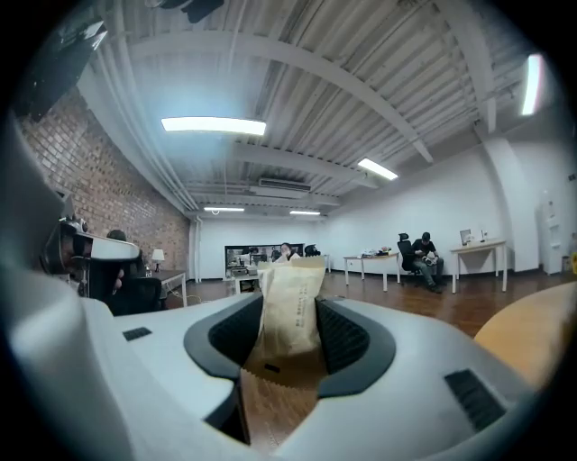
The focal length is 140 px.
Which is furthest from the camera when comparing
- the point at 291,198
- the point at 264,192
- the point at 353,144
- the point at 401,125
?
the point at 291,198

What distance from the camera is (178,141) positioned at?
1.636 m

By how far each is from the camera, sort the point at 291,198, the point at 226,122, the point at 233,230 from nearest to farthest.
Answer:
the point at 226,122 < the point at 291,198 < the point at 233,230

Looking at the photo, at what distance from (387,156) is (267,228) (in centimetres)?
457.1

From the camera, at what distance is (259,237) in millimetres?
5287

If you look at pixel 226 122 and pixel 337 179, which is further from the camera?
pixel 337 179

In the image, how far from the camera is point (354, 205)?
4.316m

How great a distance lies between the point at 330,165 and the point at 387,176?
1218mm

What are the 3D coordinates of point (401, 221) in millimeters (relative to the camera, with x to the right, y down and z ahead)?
(2792, -186, 2902)

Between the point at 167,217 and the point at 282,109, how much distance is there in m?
3.362

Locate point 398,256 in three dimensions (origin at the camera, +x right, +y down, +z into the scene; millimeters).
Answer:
(2500, 624, 2659)

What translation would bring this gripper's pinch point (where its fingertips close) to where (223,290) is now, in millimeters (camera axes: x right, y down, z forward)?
(-1828, 1605, 3197)

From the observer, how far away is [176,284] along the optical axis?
2997 mm

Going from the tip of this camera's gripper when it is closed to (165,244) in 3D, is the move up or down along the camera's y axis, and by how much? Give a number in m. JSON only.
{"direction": "down", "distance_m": 0.304}

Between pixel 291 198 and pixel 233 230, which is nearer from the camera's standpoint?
pixel 291 198

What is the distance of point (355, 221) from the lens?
431.1 cm

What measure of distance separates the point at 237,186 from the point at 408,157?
13.917ft

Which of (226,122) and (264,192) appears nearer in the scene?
(226,122)

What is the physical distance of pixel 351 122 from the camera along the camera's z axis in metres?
1.734

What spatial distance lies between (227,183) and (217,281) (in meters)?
3.400

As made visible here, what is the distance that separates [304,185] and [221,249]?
3.732m

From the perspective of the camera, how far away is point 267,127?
1.818 metres

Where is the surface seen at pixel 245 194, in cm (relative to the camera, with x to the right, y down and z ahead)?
(-122.0, -95.3, 352.3)

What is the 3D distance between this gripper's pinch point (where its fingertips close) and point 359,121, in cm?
259.8

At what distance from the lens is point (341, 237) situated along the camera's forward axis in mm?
4935

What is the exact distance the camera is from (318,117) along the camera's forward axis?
5.483 ft

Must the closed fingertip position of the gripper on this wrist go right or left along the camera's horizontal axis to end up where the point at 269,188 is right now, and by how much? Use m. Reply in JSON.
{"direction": "left", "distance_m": 0.523}
